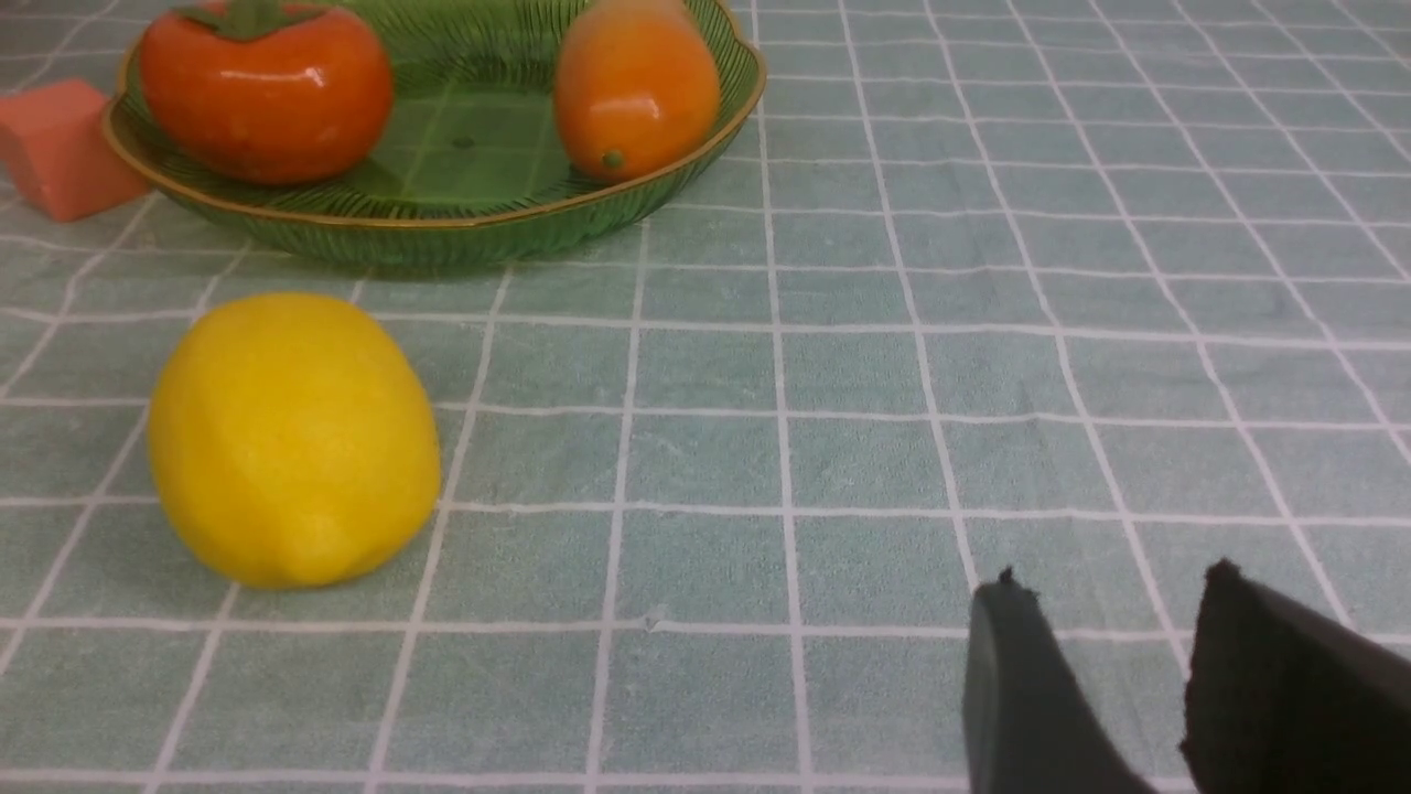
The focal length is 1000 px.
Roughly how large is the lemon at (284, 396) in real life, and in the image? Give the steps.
Actual size ~ 7.6 cm
Opposite edges: (269, 294), (314, 586)
Size in pixels = sqrt((314 - 269)**2 + (586 - 294)**2) = 295 px
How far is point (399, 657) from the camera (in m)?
0.246
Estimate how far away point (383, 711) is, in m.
0.235
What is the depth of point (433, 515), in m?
0.280
